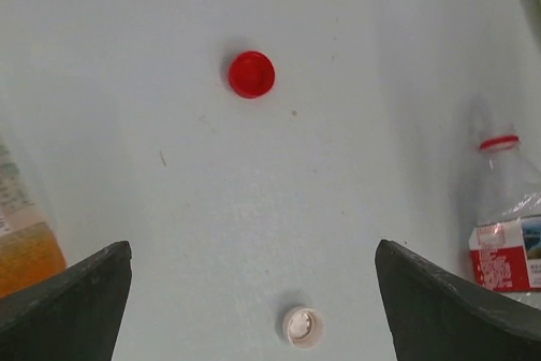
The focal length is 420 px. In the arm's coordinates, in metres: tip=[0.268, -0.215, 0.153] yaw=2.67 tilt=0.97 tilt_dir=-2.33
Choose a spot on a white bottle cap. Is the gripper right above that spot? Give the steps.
White bottle cap: at (303, 325)
Spot straight below the gripper: (176, 234)
Offset right in the picture ≈ 0.096 m
Offset up in the picture ≈ -0.072 m
Picture right, in the arm's axes = (cos(yaw), sin(yaw)) = (cos(2.67), sin(2.67)) = (-0.891, 0.454)
Picture up, in the arm's axes = (-sin(yaw), cos(yaw)) = (-0.454, -0.891)
Move = offset right × picture right + offset up × picture up = 0.096 × (-0.891, 0.454) + (-0.072) × (-0.454, -0.891) = (-0.053, 0.108) m
Target = tip + move = (0.268, -0.215) + (-0.053, 0.108) = (0.215, -0.107) m
Distance to move = √((-0.053)² + 0.108²) = 0.120 m
Lined up (within 0.02 m)? 0.120 ≥ 0.02, so no
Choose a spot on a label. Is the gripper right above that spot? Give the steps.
Label: at (520, 256)
Spot straight below the gripper: (176, 234)
Offset right in the picture ≈ 0.279 m
Offset up in the picture ≈ -0.025 m
Picture right, in the arm's axes = (cos(yaw), sin(yaw)) = (cos(2.67), sin(2.67)) = (-0.891, 0.454)
Picture up, in the arm's axes = (-sin(yaw), cos(yaw)) = (-0.454, -0.891)
Move = offset right × picture right + offset up × picture up = 0.279 × (-0.891, 0.454) + (-0.025) × (-0.454, -0.891) = (-0.237, 0.149) m
Target = tip + move = (0.268, -0.215) + (-0.237, 0.149) = (0.031, -0.066) m
Distance to move = √((-0.237)² + 0.149²) = 0.280 m
Lined up (within 0.02 m)? 0.280 ≥ 0.02, so no
